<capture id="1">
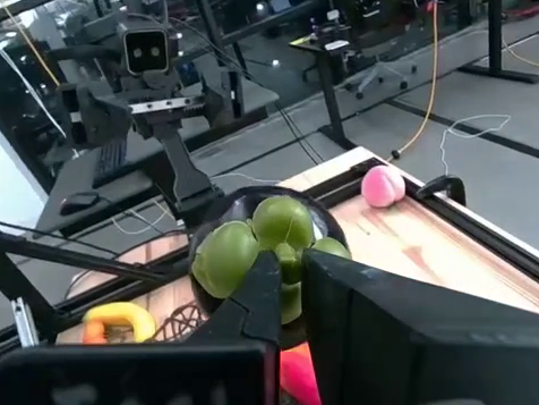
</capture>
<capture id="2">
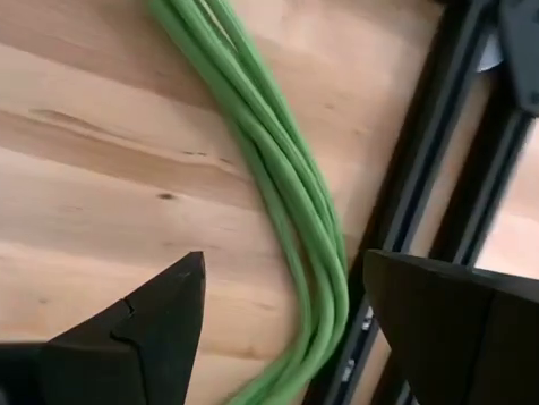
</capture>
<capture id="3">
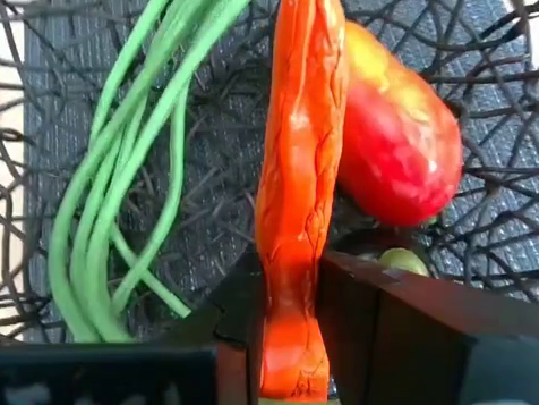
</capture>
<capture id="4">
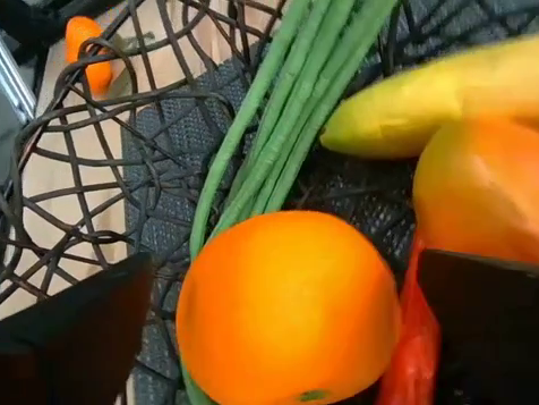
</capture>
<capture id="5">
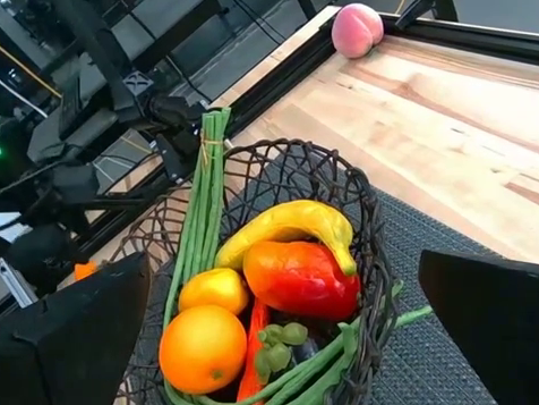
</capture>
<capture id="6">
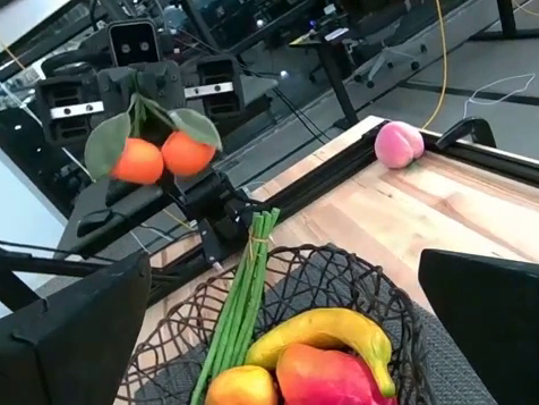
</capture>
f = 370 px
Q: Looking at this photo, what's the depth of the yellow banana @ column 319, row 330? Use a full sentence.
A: From the look of it, the yellow banana @ column 319, row 330 is 0.36 m from the camera.
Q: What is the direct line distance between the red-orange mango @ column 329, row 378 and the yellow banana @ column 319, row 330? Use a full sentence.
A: Measured in 3D, the distance from the red-orange mango @ column 329, row 378 to the yellow banana @ column 319, row 330 is 0.05 m.
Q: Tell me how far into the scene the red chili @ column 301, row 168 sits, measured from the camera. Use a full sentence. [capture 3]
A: The camera sees the red chili @ column 301, row 168 at a depth of 0.09 m.
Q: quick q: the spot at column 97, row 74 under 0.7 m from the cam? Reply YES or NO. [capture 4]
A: YES
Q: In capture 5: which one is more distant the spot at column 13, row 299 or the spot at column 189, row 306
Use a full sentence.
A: As for the spot at column 13, row 299 and the spot at column 189, row 306, the farther away is the spot at column 13, row 299.
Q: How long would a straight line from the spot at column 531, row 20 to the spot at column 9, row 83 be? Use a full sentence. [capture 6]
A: The spot at column 531, row 20 and the spot at column 9, row 83 are 4.33 m apart.
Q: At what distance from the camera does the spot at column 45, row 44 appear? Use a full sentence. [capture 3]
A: The photo places the spot at column 45, row 44 at a depth of 0.27 m.
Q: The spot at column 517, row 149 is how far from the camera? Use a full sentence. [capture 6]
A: From where the picture was taken, the spot at column 517, row 149 is about 1.86 m away.
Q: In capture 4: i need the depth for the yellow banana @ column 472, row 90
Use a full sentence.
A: The estimated depth of the yellow banana @ column 472, row 90 from the camera is 0.14 m.
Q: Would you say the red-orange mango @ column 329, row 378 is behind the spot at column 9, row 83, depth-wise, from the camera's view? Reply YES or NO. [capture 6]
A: NO
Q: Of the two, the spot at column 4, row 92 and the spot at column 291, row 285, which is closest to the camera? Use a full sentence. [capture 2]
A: Measured from the camera, the closer of the spot at column 4, row 92 and the spot at column 291, row 285 is the spot at column 4, row 92.
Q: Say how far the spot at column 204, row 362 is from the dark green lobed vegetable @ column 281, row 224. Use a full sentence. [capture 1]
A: Measured point to point, the spot at column 204, row 362 and the dark green lobed vegetable @ column 281, row 224 are 0.09 m apart.
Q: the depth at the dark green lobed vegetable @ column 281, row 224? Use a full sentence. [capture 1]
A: From the look of it, the dark green lobed vegetable @ column 281, row 224 is 0.12 m from the camera.
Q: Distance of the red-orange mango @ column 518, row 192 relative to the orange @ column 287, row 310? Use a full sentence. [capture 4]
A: The orange @ column 287, row 310 and the red-orange mango @ column 518, row 192 are 0.08 m apart.
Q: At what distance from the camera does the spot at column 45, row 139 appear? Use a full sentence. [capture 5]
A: From the look of it, the spot at column 45, row 139 is 1.10 m from the camera.
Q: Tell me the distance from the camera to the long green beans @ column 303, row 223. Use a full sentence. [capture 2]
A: Seen from the camera, the long green beans @ column 303, row 223 lie at a depth of 0.20 m.
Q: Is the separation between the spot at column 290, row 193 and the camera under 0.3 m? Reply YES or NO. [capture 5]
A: NO
